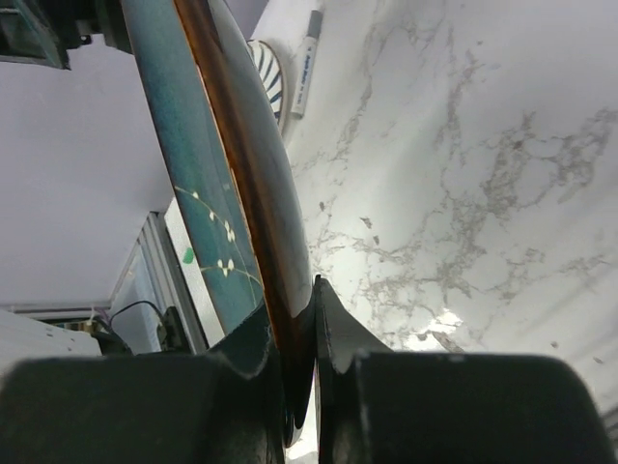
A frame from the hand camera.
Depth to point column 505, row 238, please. About 26.4 centimetres.
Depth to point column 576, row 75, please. Close to 24.1 centimetres.
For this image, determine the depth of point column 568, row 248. Approximately 23.6 centimetres.
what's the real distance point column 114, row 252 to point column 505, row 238 I get 73.9 centimetres.
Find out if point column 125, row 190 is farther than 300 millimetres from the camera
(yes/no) yes
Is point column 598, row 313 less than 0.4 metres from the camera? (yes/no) yes
